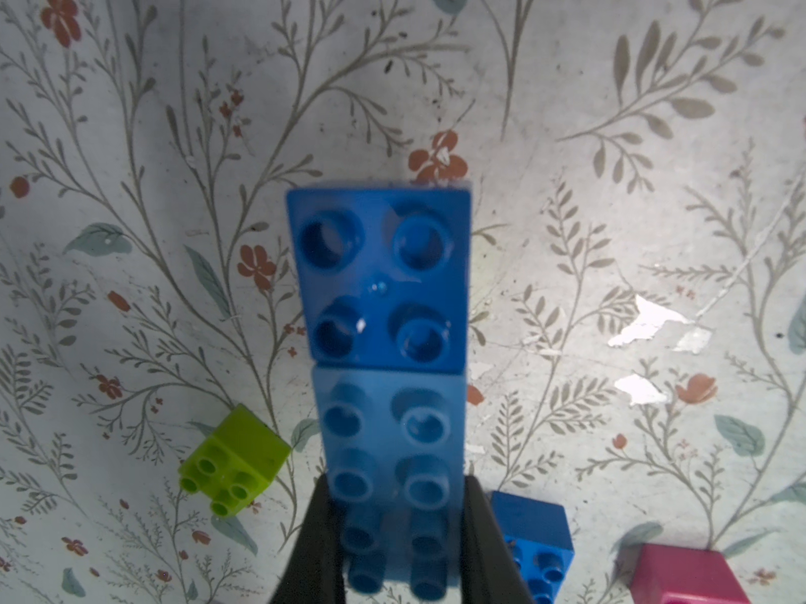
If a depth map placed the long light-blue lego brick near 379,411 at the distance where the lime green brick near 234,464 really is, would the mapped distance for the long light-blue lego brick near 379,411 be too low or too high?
too high
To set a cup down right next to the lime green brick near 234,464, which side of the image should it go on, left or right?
left
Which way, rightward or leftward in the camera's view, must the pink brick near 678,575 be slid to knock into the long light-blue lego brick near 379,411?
leftward
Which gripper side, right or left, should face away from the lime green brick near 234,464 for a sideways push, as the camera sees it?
right
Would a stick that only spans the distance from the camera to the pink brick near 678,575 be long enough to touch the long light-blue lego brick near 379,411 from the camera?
yes
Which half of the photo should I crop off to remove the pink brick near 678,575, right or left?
right
